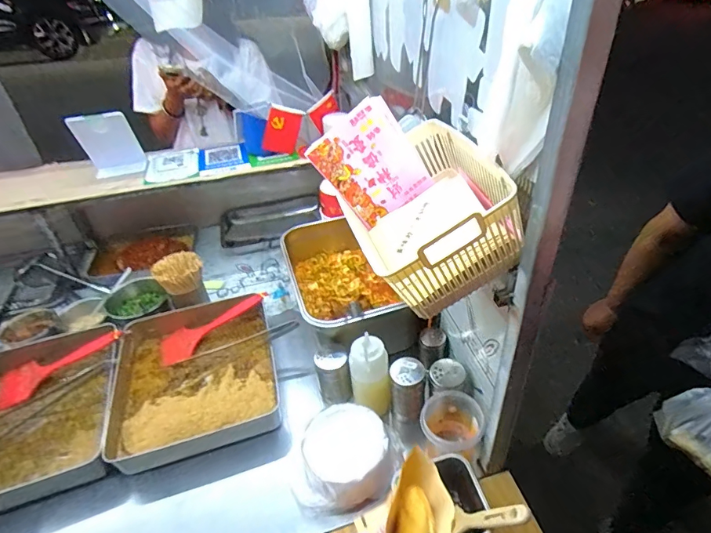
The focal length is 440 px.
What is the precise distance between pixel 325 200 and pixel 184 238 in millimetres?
456

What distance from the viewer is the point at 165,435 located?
776mm

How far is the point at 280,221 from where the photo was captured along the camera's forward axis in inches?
53.19

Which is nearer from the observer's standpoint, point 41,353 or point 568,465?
point 41,353

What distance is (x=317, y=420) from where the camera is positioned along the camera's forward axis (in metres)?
0.723

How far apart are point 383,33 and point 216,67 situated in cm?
76.4

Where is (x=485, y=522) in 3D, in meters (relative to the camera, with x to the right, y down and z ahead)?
(0.169, 0.332, 0.557)

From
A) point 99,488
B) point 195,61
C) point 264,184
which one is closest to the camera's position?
point 99,488

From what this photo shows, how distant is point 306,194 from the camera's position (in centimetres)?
143.2

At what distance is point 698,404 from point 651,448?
98.4 centimetres

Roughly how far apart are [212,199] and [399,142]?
86.2 cm

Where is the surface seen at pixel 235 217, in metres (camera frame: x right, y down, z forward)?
(-0.356, -0.147, 1.348)

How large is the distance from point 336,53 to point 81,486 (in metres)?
1.056

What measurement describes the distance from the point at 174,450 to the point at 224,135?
1069 millimetres

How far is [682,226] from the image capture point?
743 mm

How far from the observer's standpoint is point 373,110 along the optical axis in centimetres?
56.8

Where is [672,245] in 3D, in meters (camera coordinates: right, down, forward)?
(0.581, -0.038, 0.761)

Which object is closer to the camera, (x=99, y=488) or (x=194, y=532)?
(x=194, y=532)

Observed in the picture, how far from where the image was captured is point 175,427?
0.786 meters

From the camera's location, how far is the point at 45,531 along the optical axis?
0.708 meters

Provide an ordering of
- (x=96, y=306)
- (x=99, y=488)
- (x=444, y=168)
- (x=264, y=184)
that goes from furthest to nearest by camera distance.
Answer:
(x=264, y=184) > (x=96, y=306) > (x=99, y=488) > (x=444, y=168)

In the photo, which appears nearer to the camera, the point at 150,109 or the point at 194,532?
the point at 194,532

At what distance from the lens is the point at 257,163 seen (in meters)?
1.144
